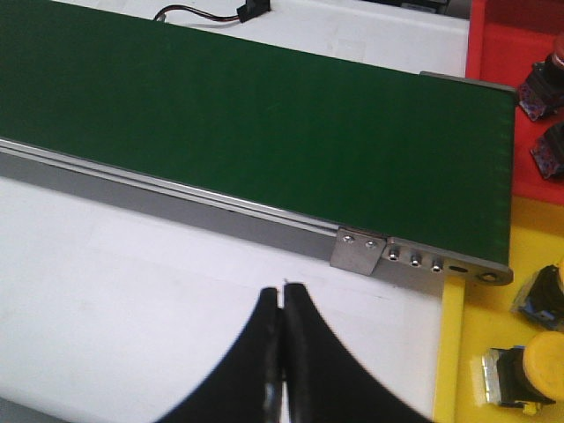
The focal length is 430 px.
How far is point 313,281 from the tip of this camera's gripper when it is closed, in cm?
23.2

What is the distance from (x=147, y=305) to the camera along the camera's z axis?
13.29 inches

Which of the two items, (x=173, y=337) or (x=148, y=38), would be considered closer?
(x=173, y=337)

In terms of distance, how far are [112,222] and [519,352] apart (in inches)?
12.50

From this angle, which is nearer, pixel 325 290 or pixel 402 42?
pixel 325 290

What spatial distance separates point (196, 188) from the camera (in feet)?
1.009

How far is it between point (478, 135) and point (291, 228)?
0.162 meters

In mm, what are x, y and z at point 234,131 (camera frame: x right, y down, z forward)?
(-34, -53, 330)

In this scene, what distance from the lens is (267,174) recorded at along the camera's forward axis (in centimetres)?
31.1

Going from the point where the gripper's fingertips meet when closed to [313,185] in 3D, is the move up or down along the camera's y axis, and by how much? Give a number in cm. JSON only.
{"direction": "up", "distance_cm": 4.3}

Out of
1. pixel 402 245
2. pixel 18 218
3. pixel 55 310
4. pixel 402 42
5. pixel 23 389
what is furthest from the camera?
pixel 402 42

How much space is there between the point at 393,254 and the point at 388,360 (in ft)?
0.276

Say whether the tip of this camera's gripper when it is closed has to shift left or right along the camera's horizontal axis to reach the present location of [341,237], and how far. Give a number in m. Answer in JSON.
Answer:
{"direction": "right", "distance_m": 0.040}

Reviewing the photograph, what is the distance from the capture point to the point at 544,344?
0.247 metres

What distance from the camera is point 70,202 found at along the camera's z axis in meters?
0.383

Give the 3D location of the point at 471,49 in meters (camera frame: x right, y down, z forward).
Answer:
(0.185, -0.146, 0.420)

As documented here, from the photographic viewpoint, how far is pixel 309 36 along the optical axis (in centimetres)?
47.7

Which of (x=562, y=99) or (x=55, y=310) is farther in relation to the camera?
(x=562, y=99)

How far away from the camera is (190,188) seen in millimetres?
308

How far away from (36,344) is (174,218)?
0.451 feet

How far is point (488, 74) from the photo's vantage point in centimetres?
44.6

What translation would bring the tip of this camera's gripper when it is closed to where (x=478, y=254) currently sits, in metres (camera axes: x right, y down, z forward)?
(0.125, 0.002, 0.164)

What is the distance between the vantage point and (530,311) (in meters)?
0.314

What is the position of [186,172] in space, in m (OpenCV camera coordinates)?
(-0.067, -0.021, 0.313)

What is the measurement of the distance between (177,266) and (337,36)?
0.301 m

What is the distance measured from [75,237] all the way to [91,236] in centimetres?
1.3

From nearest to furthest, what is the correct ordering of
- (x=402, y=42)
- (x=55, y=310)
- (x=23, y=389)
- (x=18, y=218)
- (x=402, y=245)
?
1. (x=402, y=245)
2. (x=23, y=389)
3. (x=55, y=310)
4. (x=18, y=218)
5. (x=402, y=42)
